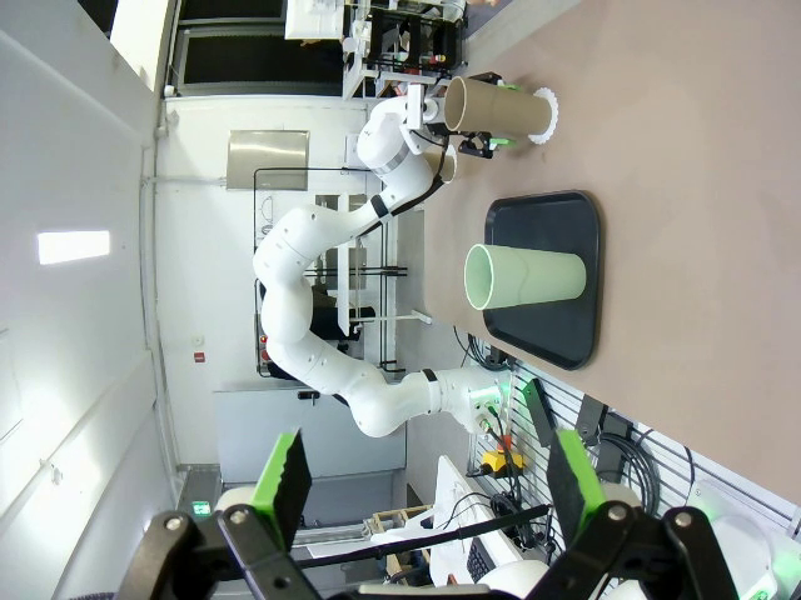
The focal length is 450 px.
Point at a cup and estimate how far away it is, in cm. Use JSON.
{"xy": [505, 275], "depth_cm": 55.0}
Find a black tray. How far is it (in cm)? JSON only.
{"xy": [557, 221], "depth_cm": 66.0}
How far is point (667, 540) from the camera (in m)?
0.08
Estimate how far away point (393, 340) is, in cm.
453.5
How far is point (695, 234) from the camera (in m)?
0.41
